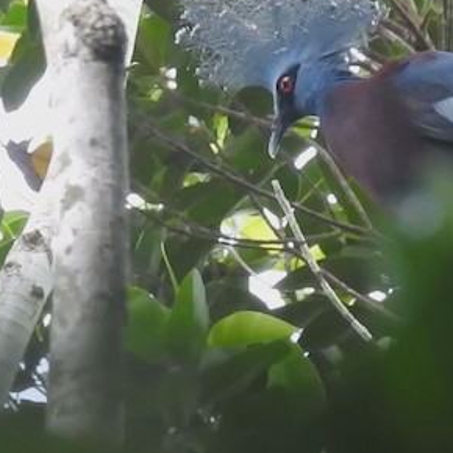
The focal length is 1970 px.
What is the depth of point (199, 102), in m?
2.253
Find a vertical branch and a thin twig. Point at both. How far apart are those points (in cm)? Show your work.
Vertical branch: at (316, 264), depth ≈ 201.4 cm
Thin twig: at (242, 181), depth ≈ 211.8 cm
Difference across the image ≈ 11.1 cm
Depth difference = 211.8 − 201.4 = 10.4 cm
Straight-line distance = √(difference across the image² + depth difference²) = √(11.1² + 10.4²) = 15.2 cm
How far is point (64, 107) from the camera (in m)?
1.451
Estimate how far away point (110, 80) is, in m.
1.455
